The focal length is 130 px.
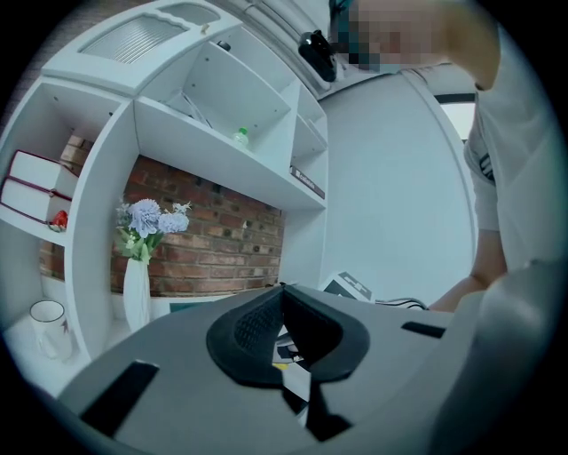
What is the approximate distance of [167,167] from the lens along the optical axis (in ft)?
1.26

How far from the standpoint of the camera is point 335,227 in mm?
875

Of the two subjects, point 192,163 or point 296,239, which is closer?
point 192,163

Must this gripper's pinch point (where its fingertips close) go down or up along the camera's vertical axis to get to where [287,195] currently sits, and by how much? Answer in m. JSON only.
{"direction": "up", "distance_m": 0.155}

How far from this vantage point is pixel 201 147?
264 millimetres

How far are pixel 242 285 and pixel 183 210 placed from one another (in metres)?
0.48

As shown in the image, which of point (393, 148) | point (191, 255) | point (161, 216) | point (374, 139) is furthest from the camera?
point (374, 139)

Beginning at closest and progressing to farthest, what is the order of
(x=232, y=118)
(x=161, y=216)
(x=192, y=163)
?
1. (x=161, y=216)
2. (x=192, y=163)
3. (x=232, y=118)

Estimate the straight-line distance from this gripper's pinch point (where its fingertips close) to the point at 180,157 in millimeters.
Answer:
426

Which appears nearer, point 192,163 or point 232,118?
point 192,163

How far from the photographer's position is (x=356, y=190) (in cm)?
82.8

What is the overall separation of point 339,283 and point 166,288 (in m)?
0.56

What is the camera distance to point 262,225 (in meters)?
0.71

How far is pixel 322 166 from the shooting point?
638 millimetres

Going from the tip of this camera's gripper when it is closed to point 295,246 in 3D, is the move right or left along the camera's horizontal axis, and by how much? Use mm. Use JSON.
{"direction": "right", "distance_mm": 59}

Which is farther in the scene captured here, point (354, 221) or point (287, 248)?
point (354, 221)

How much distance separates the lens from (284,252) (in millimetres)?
706

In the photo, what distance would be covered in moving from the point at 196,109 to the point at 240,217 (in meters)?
0.47

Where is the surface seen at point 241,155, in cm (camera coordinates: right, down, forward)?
(-9.7, -15.9, 29.7)

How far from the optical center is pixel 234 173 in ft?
1.26

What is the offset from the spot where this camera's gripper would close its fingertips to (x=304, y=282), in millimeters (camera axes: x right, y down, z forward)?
(98, 227, 474)

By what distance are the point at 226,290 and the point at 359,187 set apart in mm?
988

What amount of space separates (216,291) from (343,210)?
0.88 metres

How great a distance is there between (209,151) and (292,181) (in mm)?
252

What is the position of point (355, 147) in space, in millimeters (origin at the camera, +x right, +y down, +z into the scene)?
(569, -579, 881)

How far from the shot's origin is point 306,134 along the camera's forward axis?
56.4 centimetres

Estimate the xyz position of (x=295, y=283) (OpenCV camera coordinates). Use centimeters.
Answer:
(6.1, 28.5, 58.6)
